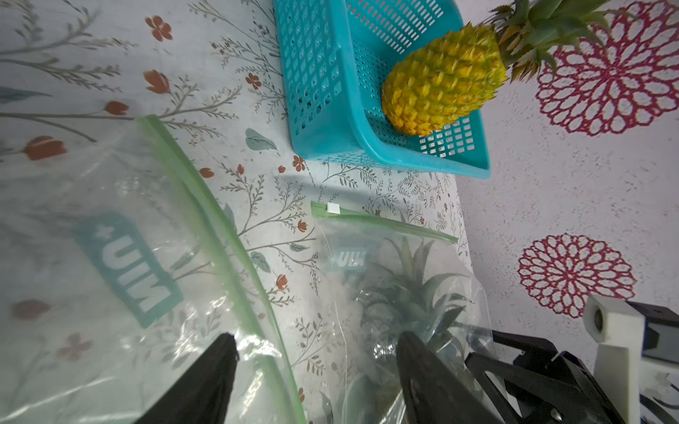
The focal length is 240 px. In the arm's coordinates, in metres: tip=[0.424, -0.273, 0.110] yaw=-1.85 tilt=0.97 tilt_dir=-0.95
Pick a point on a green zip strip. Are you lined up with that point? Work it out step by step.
Green zip strip: pixel (203, 214)
Where the gripper would land if lowered straight down: (226, 312)
Gap right in the picture ≈ -0.023 m
Gap up in the picture ≈ 0.064 m
Picture right, in the arm's axes = (cos(yaw), sin(yaw)) = (cos(-1.85), sin(-1.85)) = (-0.276, -0.961)
Picture up, in the arm's axes = (-sin(yaw), cos(yaw)) = (0.961, -0.276)
Move = gap right × picture right + gap up × picture up = -0.023 × (-0.276, -0.961) + 0.064 × (0.961, -0.276) = (0.068, 0.004) m
New position = tip + move = (0.424, -0.273) + (0.068, 0.004) = (0.492, -0.269) m
Length of the move = √(0.068² + 0.004²) = 0.068 m
Lined up (within 0.02 m)? 0.068 ≥ 0.02, so no
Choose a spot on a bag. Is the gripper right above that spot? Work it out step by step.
Bag: pixel (126, 284)
Where the gripper would land if lowered straight down: (226, 312)
Gap right in the picture ≈ -0.060 m
Gap up in the picture ≈ 0.019 m
Picture right, in the arm's axes = (cos(yaw), sin(yaw)) = (cos(-1.85), sin(-1.85)) = (-0.276, -0.961)
Picture up, in the arm's axes = (-sin(yaw), cos(yaw)) = (0.961, -0.276)
Move = gap right × picture right + gap up × picture up = -0.060 × (-0.276, -0.961) + 0.019 × (0.961, -0.276) = (0.035, 0.052) m
New position = tip + move = (0.424, -0.273) + (0.035, 0.052) = (0.459, -0.221) m
Length of the move = √(0.035² + 0.052²) = 0.063 m
Lined up (within 0.02 m)? 0.063 ≥ 0.02, so no
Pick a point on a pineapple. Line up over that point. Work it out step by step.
Pineapple: pixel (449, 77)
Where the gripper would land if lowered straight down: (226, 312)
Gap right in the picture ≈ 0.205 m
Gap up in the picture ≈ 0.238 m
Picture right, in the arm's axes = (cos(yaw), sin(yaw)) = (cos(-1.85), sin(-1.85)) = (-0.276, -0.961)
Picture up, in the arm's axes = (-sin(yaw), cos(yaw)) = (0.961, -0.276)
Move = gap right × picture right + gap up × picture up = 0.205 × (-0.276, -0.961) + 0.238 × (0.961, -0.276) = (0.172, -0.263) m
New position = tip + move = (0.424, -0.273) + (0.172, -0.263) = (0.596, -0.536) m
Length of the move = √(0.172² + (-0.263)²) = 0.314 m
Lined up before the move (within 0.02 m)? 0.314 ≥ 0.02, so no
